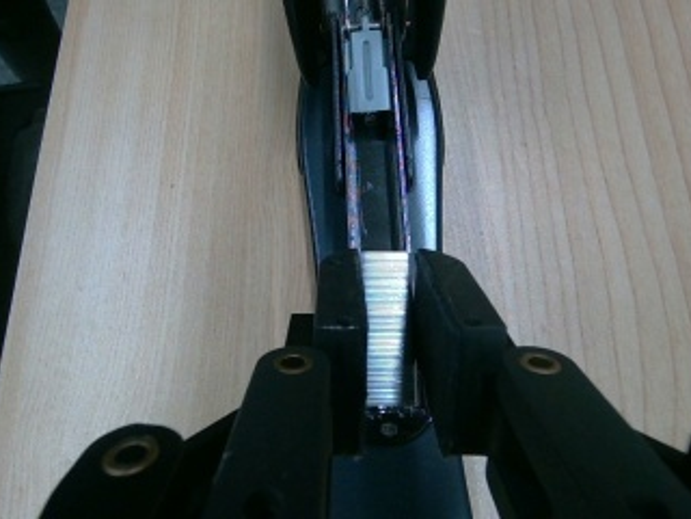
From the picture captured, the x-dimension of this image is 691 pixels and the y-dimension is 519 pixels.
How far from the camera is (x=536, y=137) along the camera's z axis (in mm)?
178

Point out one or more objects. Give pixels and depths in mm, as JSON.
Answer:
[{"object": "staple channel", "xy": [374, 161], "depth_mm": 142}]

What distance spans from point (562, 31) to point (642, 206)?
8.0 cm

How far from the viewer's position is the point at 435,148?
157mm

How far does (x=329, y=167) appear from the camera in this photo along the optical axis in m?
0.159

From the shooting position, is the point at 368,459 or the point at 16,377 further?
the point at 16,377

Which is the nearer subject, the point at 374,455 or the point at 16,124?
the point at 374,455

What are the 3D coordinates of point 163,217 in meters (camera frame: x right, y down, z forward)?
(-0.069, -0.016, 0.179)

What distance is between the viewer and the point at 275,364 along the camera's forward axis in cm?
7.1

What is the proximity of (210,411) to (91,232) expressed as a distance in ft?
0.273

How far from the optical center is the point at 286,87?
192 mm

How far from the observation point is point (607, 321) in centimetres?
15.6

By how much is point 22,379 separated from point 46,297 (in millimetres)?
30

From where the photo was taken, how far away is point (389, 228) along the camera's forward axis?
0.129 meters

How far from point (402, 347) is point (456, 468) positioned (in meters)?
0.058

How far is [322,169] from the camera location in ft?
0.524

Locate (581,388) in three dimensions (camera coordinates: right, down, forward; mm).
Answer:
(33, 18, 64)
